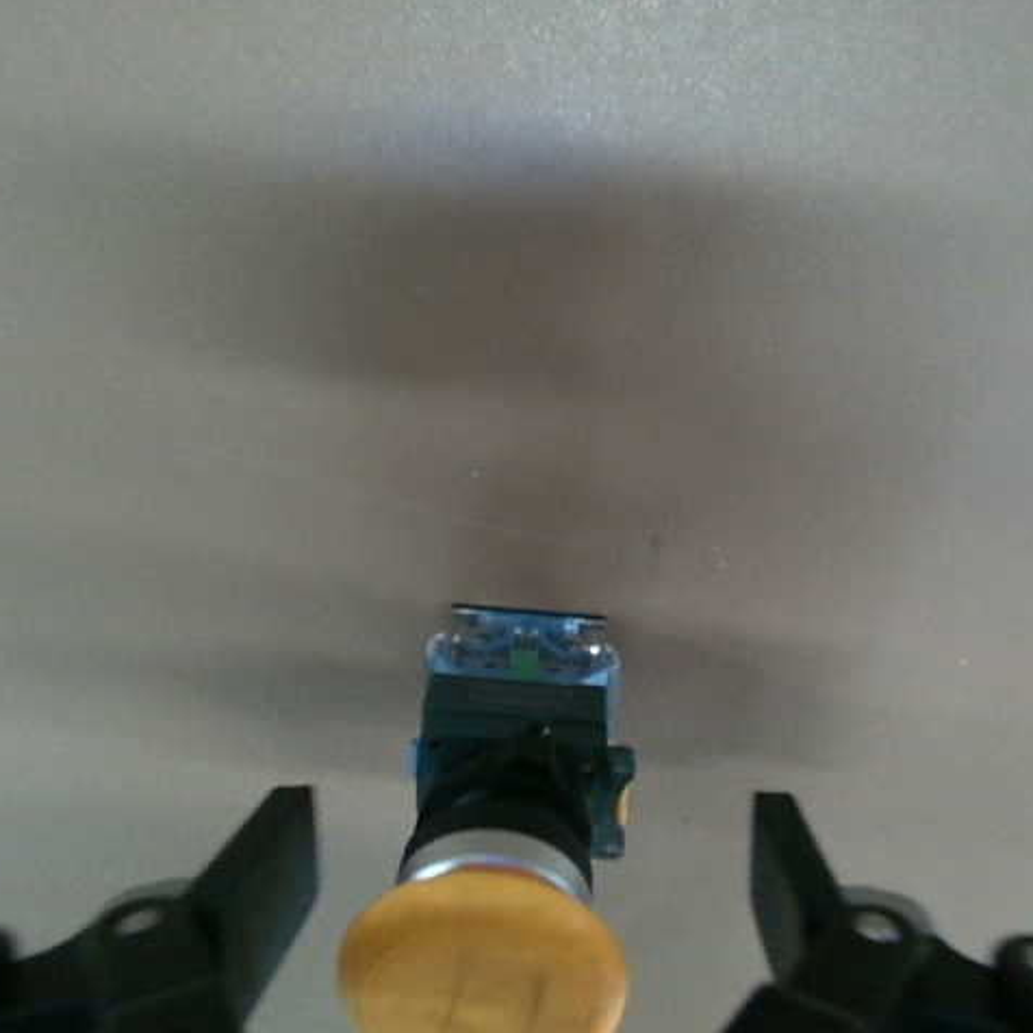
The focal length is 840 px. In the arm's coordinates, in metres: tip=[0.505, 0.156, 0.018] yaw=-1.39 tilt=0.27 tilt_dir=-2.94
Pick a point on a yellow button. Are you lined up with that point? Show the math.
Yellow button: pixel (476, 947)
Going straight down, the gripper lands at: (545, 739)
Gap right in the image ≈ -0.005 m
Gap up in the image ≈ 0.028 m (measured in the arm's xy plane; from this camera angle, the point appears below the landing spot)
Image right, in the arm's axes = (cos(yaw), sin(yaw)) = (cos(-1.39), sin(-1.39)) = (0.180, -0.984)
Image up, in the arm's axes = (-sin(yaw), cos(yaw)) = (0.984, 0.180)
Move = gap right × image right + gap up × image up = -0.005 × (0.180, -0.984) + 0.028 × (0.984, 0.180) = (0.027, 0.010) m
Target = tip + move = (0.505, 0.156) + (0.027, 0.010) = (0.532, 0.166) m
Distance to move = √(0.027² + 0.010²) = 0.029 m
Lined up (within 0.02 m)? 0.029 ≥ 0.02, so no
